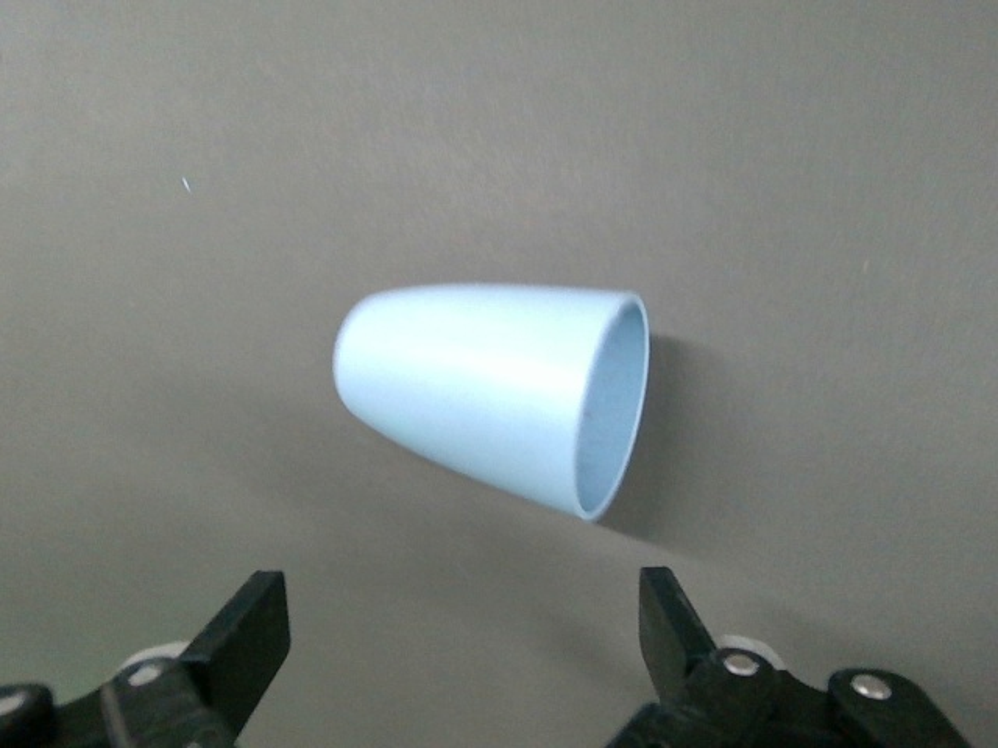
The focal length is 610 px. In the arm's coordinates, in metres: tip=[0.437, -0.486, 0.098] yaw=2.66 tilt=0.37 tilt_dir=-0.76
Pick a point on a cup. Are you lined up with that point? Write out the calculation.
Cup: at (510, 385)
Spot straight below the gripper: (563, 527)
Offset right in the image ≈ 0.001 m
Offset up in the image ≈ 0.061 m
Image right, in the arm's axes = (cos(yaw), sin(yaw)) = (cos(2.66), sin(2.66)) = (-0.886, 0.463)
Image up, in the arm's axes = (-sin(yaw), cos(yaw)) = (-0.463, -0.886)
Move = offset right × image right + offset up × image up = 0.001 × (-0.886, 0.463) + 0.061 × (-0.463, -0.886) = (-0.029, -0.054) m
New position = tip + move = (0.437, -0.486) + (-0.029, -0.054) = (0.408, -0.540) m
Length of the move = √((-0.029)² + (-0.054)²) = 0.061 m
Lined up (within 0.02 m)? 0.061 ≥ 0.02, so no
